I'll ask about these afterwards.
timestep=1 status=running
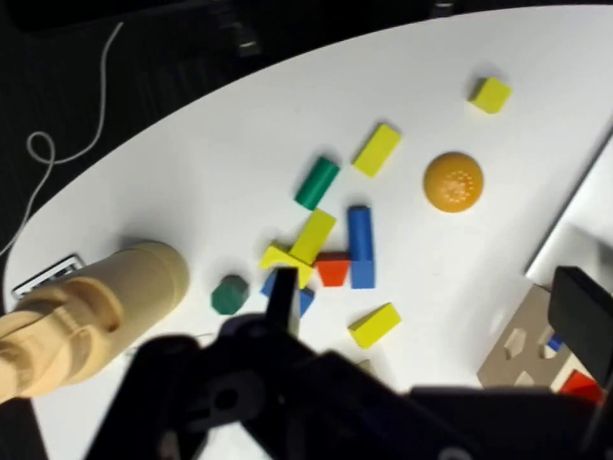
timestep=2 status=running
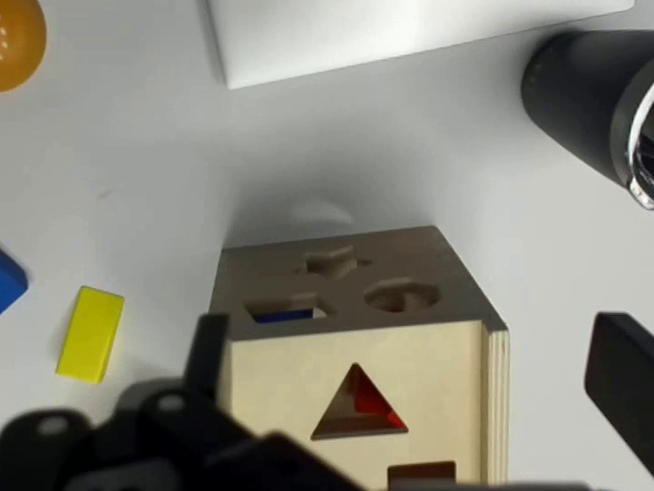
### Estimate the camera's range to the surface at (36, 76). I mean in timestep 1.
About 140.3 cm.

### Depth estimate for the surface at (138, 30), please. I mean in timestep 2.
About 36.5 cm.

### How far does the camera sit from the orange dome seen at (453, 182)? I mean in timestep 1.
About 53.5 cm.

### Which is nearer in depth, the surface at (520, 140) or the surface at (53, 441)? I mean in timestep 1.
The surface at (520, 140).

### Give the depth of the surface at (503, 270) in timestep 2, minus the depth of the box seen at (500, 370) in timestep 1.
-9.7 cm.

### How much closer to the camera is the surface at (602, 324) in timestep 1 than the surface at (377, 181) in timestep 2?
28.7 cm.

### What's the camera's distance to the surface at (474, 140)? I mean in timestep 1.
About 54.0 cm.

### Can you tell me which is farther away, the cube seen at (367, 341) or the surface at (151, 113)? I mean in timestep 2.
The surface at (151, 113).

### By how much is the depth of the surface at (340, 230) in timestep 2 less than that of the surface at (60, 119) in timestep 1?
99.5 cm.

